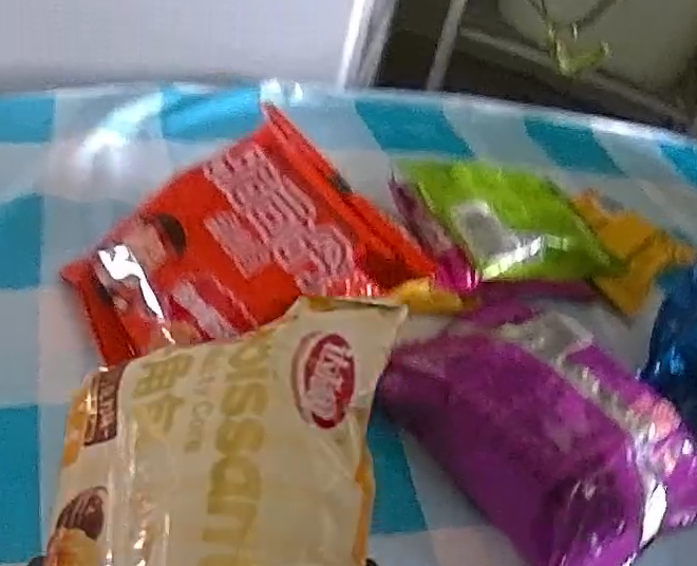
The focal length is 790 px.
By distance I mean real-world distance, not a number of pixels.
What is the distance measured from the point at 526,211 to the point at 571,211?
2.8 centimetres

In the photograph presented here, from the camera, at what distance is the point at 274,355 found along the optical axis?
0.132m

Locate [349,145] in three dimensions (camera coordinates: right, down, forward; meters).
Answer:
(0.001, -0.070, 0.396)

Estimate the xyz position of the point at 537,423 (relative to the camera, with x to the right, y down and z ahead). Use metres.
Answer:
(0.055, 0.039, 0.221)

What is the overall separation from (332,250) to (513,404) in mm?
69

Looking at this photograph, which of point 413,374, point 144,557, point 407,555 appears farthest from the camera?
point 413,374

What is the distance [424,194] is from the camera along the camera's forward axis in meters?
0.310

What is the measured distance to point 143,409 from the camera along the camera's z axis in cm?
13.0

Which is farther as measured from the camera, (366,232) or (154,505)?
(366,232)

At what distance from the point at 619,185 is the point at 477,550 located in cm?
28.7

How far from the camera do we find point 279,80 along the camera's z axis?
424mm

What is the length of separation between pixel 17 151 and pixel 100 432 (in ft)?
0.792

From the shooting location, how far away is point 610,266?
0.315 m

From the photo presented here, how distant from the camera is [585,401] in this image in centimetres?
23.2

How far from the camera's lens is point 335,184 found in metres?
0.247

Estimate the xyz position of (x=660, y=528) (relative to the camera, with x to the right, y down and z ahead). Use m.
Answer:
(0.106, 0.076, 0.237)

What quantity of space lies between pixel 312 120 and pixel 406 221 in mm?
119

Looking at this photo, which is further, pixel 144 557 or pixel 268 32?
pixel 268 32

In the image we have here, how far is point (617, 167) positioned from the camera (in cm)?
46.4

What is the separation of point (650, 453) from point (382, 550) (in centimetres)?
8.8

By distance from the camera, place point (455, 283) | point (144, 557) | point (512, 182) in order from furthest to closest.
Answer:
1. point (512, 182)
2. point (455, 283)
3. point (144, 557)

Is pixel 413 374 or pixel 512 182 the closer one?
pixel 413 374

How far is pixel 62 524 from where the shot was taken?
121 mm
